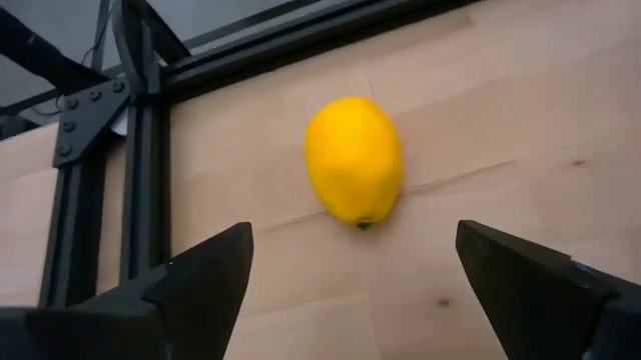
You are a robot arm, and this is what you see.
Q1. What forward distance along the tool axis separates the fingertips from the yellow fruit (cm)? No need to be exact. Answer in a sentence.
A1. The yellow fruit is 5 centimetres ahead.

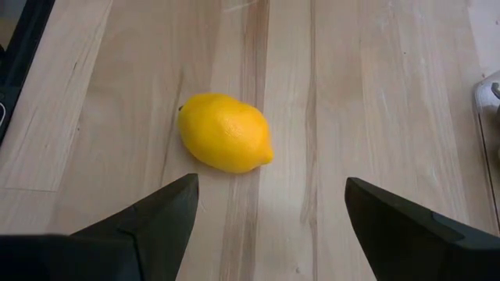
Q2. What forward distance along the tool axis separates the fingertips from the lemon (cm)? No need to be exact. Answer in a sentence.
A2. The lemon is 5 centimetres ahead.

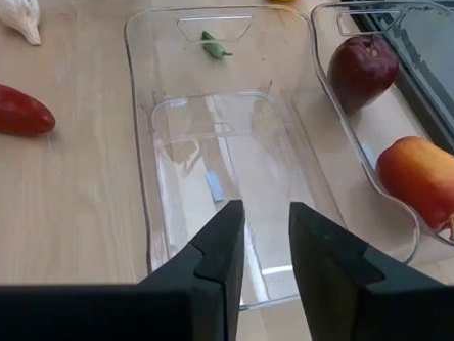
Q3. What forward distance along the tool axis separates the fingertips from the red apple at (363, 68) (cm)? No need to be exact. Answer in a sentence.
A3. The red apple at (363, 68) is 25 centimetres ahead.

